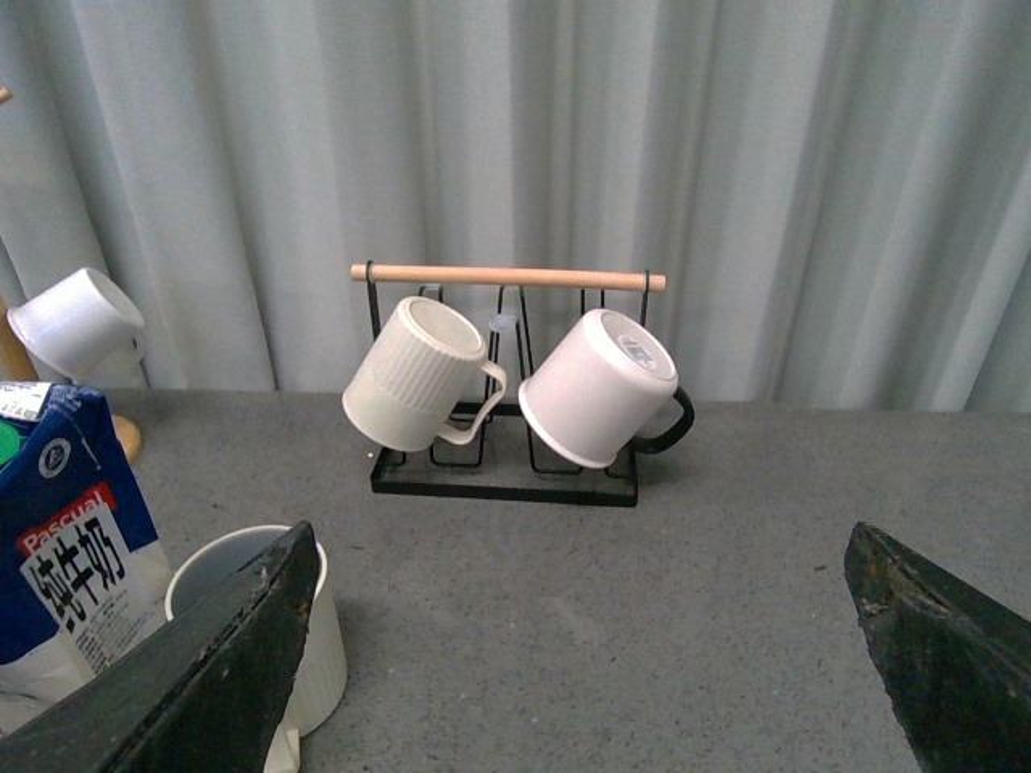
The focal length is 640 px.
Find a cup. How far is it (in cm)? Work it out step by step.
Location: (427, 353)
Opposite edges: (387, 447), (468, 323)
Apparent span = √((468 - 387)² + (447 - 323)²) = 148 px
Physical span ≈ 11.5 cm
Distance from the camera = focal length × physical span / apparent span = 640 × 11.5 / 148 = 49.7 cm
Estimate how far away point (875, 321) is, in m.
0.636
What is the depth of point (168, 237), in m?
0.594
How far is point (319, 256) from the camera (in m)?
0.623
